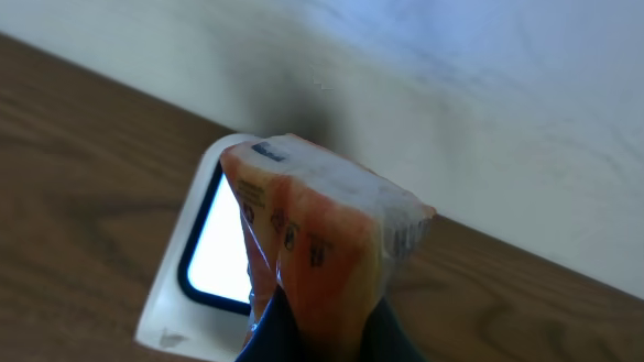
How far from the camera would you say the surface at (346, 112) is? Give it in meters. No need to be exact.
I'd estimate 0.26 m.
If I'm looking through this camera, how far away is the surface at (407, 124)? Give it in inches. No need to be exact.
Its depth is about 10 in.
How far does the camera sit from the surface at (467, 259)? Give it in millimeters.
I'd say 356 mm.
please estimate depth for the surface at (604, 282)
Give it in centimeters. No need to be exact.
44 cm from the camera.
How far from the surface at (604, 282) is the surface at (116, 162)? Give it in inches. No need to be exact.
I'd say 21 in.
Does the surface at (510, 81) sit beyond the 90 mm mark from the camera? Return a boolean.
true
